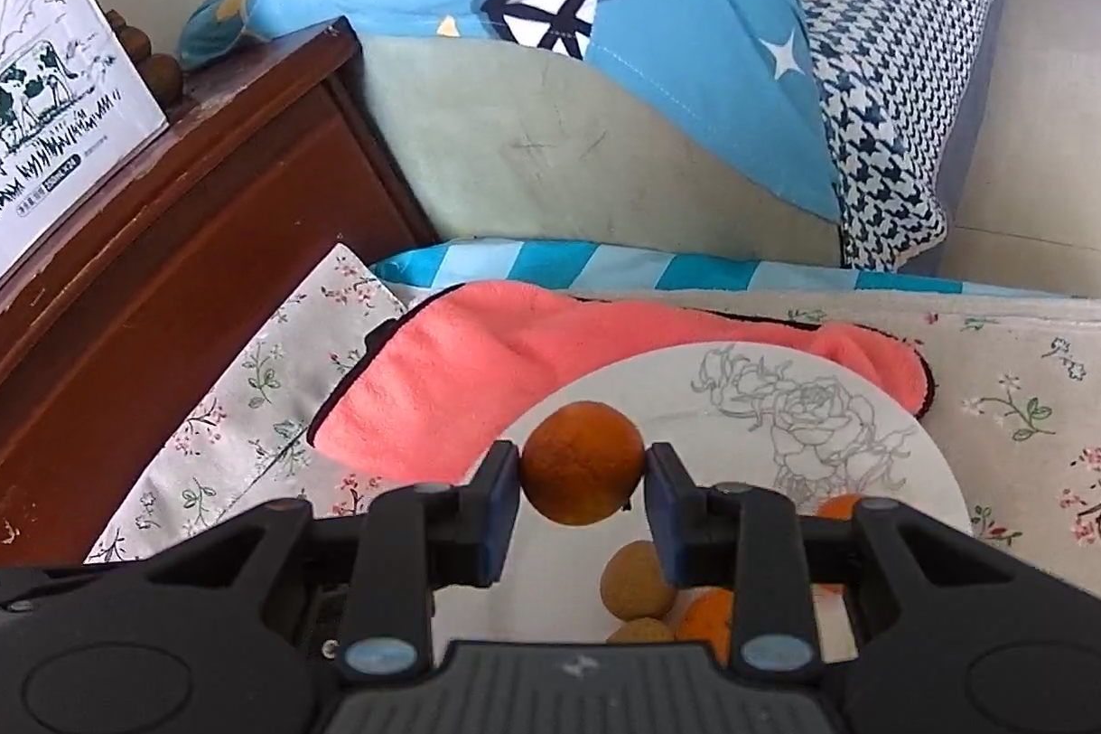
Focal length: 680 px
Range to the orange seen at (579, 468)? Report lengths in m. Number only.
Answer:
0.136
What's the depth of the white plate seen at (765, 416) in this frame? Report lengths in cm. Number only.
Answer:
25.8
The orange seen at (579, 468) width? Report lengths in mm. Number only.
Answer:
27
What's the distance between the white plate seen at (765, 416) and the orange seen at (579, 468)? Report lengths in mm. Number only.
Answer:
143
